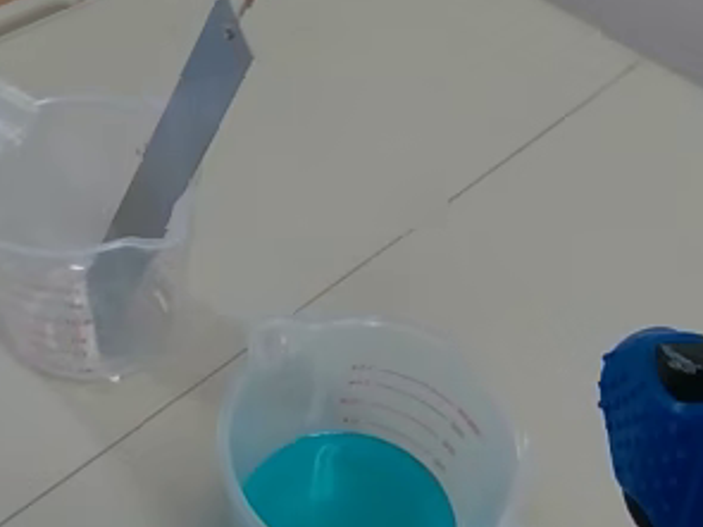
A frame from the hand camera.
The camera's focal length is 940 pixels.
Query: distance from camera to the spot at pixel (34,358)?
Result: roughly 15.0 inches
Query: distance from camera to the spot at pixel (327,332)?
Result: roughly 12.2 inches
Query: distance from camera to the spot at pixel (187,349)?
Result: roughly 16.1 inches
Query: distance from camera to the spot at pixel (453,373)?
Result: roughly 12.4 inches
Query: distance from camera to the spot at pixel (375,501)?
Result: roughly 13.4 inches
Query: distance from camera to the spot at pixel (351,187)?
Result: roughly 19.4 inches
